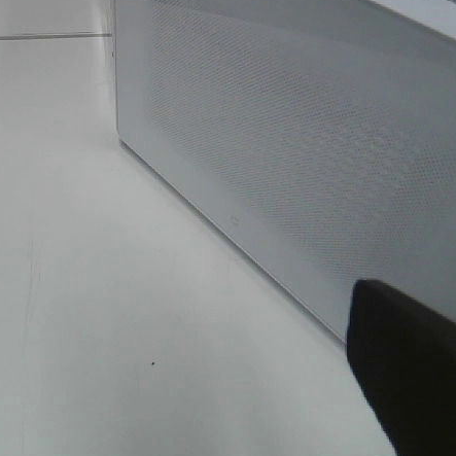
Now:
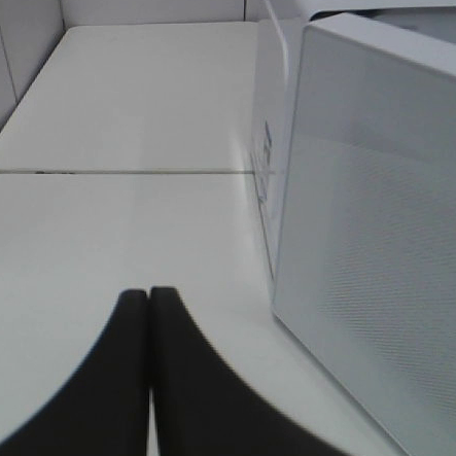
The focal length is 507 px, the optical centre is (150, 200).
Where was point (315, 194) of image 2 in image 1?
[133, 29]
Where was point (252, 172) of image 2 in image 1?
[109, 34]
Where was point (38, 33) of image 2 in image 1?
out of view
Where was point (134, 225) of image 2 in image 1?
[5, 83]
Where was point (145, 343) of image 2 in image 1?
on the gripper
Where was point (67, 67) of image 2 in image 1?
out of view
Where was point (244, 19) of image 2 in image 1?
out of view
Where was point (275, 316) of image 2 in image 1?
[120, 141]
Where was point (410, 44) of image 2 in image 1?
out of view
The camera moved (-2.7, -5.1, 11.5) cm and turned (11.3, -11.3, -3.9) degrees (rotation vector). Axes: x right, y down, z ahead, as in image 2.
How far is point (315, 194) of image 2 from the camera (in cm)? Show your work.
Same point in image 1: (133, 29)
Lens distortion: small
Corrected for the turn = (133, 29) rotated by (-11.3, 11.3, 3.9) degrees = (241, 136)
Parallax in x = 241 - 315 = -74 px
Pixels from centre = 241 - 150 = 91 px
Depth = (focal length × move right - pixels from centre × move ahead) / parallax = (507 × (-2.7) - 91 × 11.5) / (-74) = (-1368.9 - 1046.5) / (-74) = -2415.4 / (-74) = 32.6 cm
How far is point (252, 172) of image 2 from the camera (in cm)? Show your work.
Same point in image 1: (109, 34)
Lens distortion: small
Corrected for the turn = (109, 34) rotated by (-11.3, 11.3, 3.9) degrees = (217, 140)
Parallax in x = 217 - 252 = -35 px
Pixels from centre = 217 - 150 = 67 px
Depth = (focal length × move right - pixels from centre × move ahead) / parallax = (507 × (-2.7) - 67 × 11.5) / (-35) = (-1368.9 - 770.5) / (-35) = -2139.4 / (-35) = 61.1 cm
